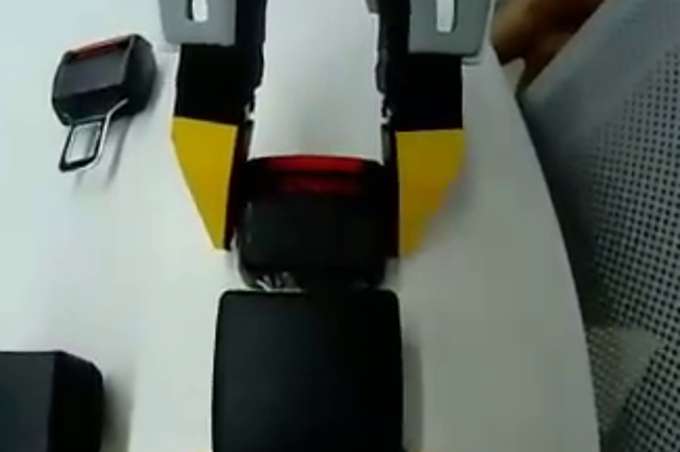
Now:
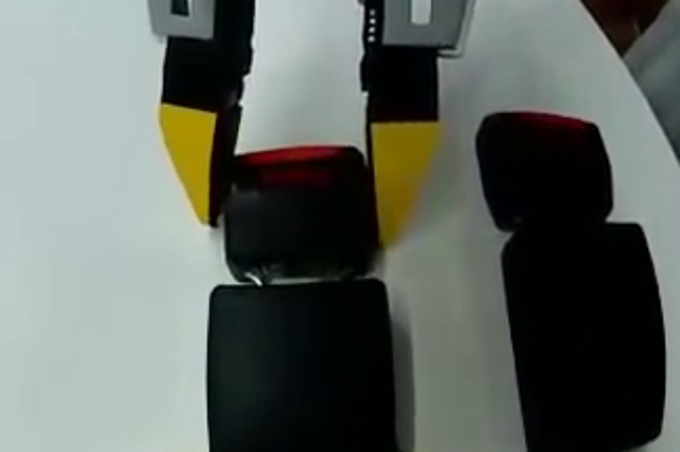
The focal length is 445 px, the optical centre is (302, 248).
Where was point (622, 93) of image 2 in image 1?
[484, 114]
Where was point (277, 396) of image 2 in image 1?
moved
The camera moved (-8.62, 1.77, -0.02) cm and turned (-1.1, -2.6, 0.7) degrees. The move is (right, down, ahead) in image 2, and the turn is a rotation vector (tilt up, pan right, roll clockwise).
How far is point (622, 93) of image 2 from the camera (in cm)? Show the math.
Same point in image 1: (484, 114)
Lens distortion: too large to triangulate
Depth ~ 19.8 cm
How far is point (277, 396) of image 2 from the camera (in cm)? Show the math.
Same point in image 1: it moved, so can't triangulate
Depth ~ 11.0 cm
